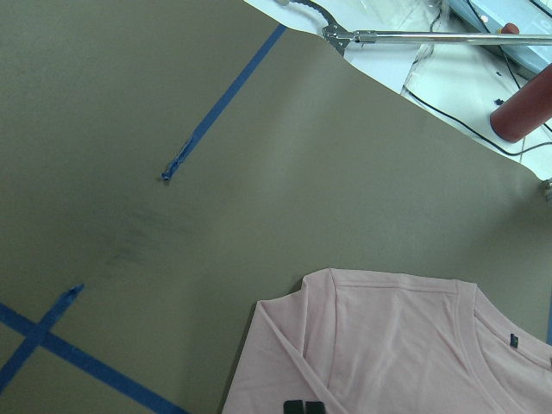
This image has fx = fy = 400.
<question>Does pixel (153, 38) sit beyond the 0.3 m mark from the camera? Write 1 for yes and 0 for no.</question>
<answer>1</answer>
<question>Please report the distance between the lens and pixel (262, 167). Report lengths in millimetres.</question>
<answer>approx. 384 mm</answer>
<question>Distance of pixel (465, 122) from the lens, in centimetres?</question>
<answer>approx. 64.8 cm</answer>
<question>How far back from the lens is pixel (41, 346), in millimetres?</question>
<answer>approx. 273 mm</answer>
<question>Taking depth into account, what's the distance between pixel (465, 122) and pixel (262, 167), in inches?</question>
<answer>approx. 16.8 in</answer>
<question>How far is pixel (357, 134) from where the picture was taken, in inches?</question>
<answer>approx. 17.1 in</answer>
